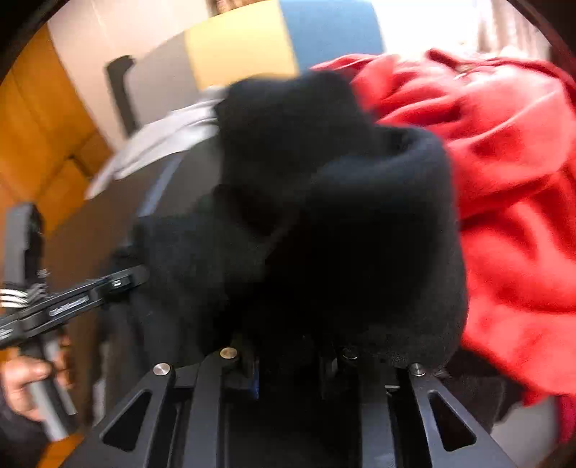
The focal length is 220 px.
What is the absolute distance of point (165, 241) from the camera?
0.158 metres

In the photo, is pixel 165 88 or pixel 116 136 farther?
pixel 116 136

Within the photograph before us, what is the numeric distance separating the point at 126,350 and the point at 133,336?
1.4cm

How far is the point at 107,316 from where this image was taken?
13.3 cm

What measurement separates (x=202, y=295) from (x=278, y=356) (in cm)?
6.1

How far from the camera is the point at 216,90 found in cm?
53.8

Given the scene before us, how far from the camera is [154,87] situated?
603 millimetres

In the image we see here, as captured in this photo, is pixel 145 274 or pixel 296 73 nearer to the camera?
pixel 145 274

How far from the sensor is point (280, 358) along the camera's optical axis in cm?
10.0

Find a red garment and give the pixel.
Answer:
(504, 180)

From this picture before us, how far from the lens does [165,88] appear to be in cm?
61.4

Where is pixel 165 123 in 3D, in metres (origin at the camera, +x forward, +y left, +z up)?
(0.525, 0.379, 0.393)

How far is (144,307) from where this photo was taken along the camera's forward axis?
134mm

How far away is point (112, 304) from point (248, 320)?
5.06 inches

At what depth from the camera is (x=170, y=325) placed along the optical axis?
0.124 meters

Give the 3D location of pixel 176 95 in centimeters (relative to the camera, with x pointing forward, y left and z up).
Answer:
(64.5, 44.4, 62.1)

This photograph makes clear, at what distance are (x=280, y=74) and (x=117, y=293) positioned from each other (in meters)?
0.798

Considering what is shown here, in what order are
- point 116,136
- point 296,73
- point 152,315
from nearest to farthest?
point 152,315
point 296,73
point 116,136
